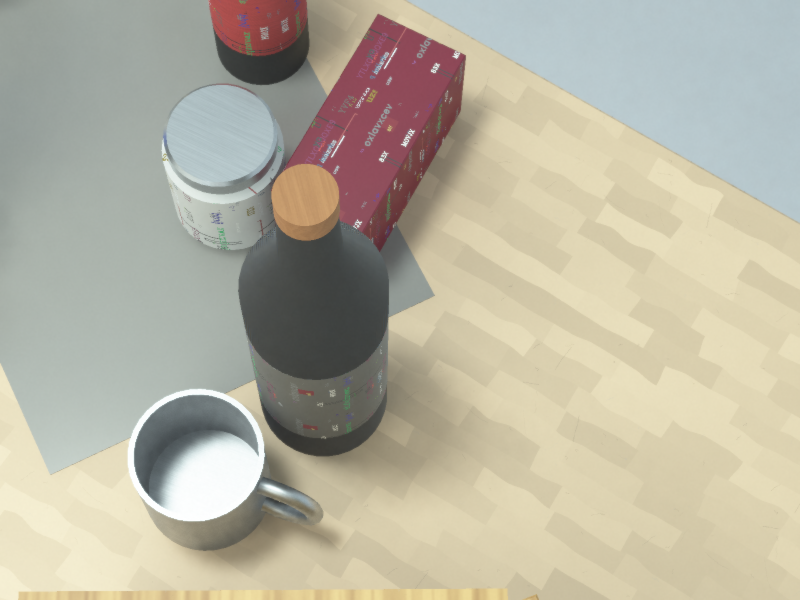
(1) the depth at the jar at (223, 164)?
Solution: ~40.2 inches
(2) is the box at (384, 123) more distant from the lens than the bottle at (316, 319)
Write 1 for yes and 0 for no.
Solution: 1
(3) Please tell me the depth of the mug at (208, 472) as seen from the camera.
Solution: ~41.5 inches
